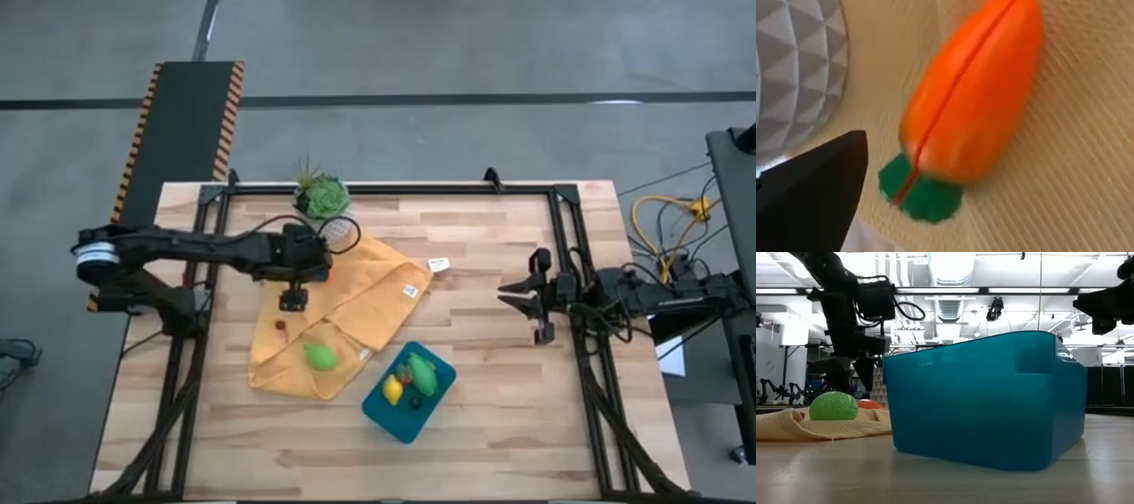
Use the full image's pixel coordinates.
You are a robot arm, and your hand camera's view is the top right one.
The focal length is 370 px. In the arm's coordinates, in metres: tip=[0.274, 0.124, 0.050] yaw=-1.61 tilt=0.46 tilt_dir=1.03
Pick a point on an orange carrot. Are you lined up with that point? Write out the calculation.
Orange carrot: pixel (968, 101)
Where the gripper would land: (1044, 113)
Error right in the picture ≈ -0.020 m
Error up in the picture ≈ 0.008 m
Picture right, in the arm's axes = (cos(yaw), sin(yaw)) = (cos(-1.61), sin(-1.61)) = (-0.039, -0.999)
Picture up, in the arm's axes = (-sin(yaw), cos(yaw)) = (0.999, -0.039)
Move = error right · picture right + error up · picture up = -0.020 · (-0.039, -0.999) + 0.008 · (0.999, -0.039) = (0.009, 0.020) m
Goal = tip + move = (0.274, 0.124) + (0.009, 0.020) = (0.283, 0.144) m
Distance to move = √(0.009² + 0.020²) = 0.022 m
Lined up (within 0.02 m)? 0.022 ≥ 0.02, so no
